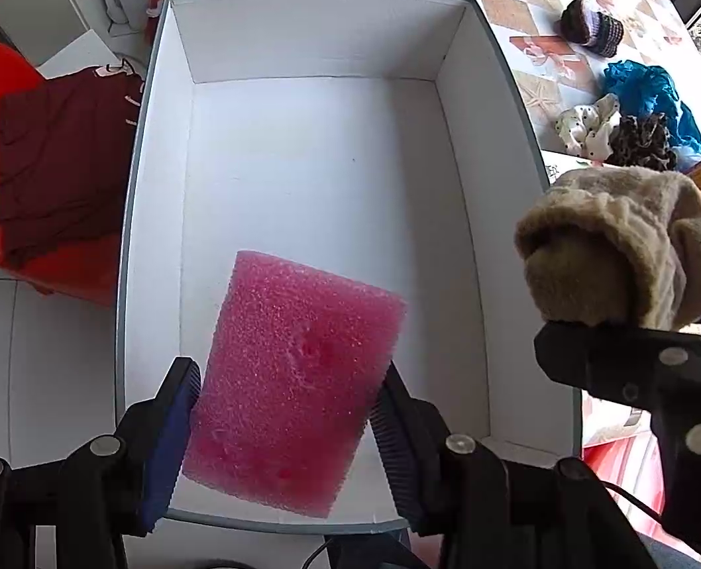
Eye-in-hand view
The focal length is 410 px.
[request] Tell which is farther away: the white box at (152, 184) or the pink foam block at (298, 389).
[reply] white box
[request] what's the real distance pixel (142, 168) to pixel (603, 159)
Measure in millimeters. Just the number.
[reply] 339
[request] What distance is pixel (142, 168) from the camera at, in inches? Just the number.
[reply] 6.6
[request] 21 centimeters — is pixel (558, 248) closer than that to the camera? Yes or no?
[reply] Yes.
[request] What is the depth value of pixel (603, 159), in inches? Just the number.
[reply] 11.2
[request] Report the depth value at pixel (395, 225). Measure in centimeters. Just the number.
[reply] 27.8
